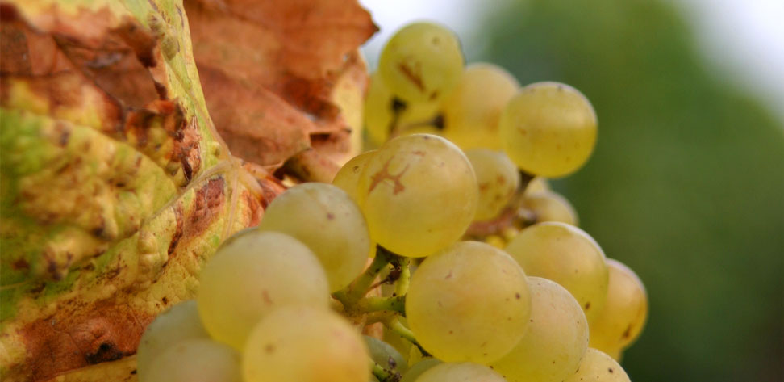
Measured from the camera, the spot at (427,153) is 13.2 cm away.
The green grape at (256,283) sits 11.7 cm from the camera.
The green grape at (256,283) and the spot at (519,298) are 3.3 cm apart.
